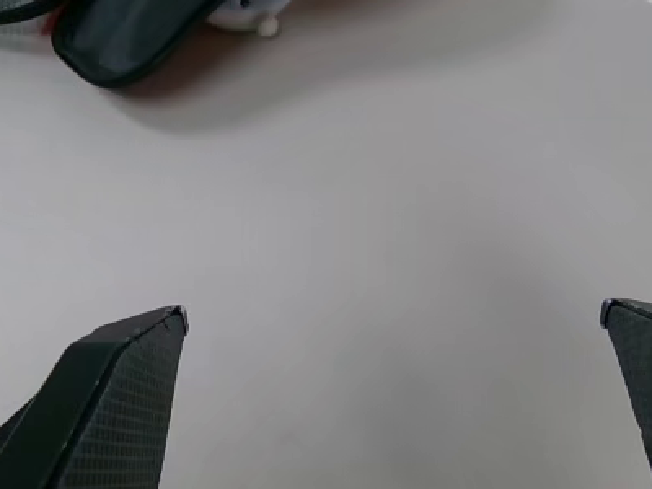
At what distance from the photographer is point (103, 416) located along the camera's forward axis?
0.069 m

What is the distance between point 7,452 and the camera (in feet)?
0.205

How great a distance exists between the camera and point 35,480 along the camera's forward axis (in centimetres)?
5.9

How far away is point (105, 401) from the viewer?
0.070m

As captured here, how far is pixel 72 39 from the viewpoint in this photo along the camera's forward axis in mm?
387

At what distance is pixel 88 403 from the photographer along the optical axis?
0.068 meters

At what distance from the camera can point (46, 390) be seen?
7.1 centimetres

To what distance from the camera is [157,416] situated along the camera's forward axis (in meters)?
0.089

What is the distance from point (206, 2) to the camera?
0.361 meters
